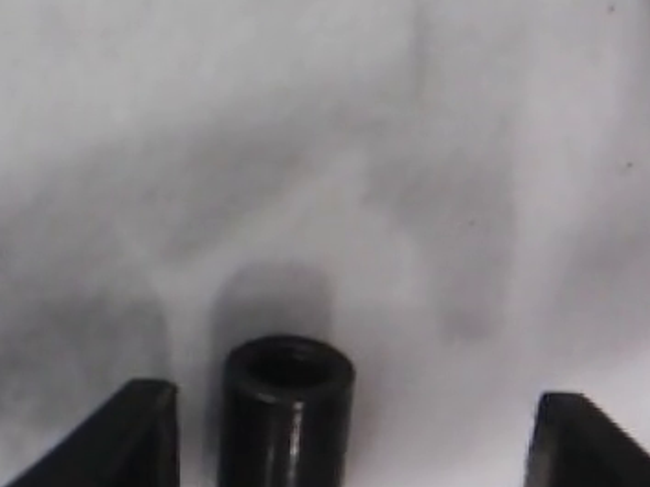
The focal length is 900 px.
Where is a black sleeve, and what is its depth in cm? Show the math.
Location: (285, 473)
Edges: (219, 466), (341, 480)
Span in the image = sqrt((341 - 219)^2 + (480 - 466)^2) = 123 px
Real span: about 1.6 cm
Depth = focal length * real span / span in the image = 900 * 1.6 / 123 = 11.7 cm
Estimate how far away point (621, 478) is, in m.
0.092
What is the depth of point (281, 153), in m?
0.113
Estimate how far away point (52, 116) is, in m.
0.103
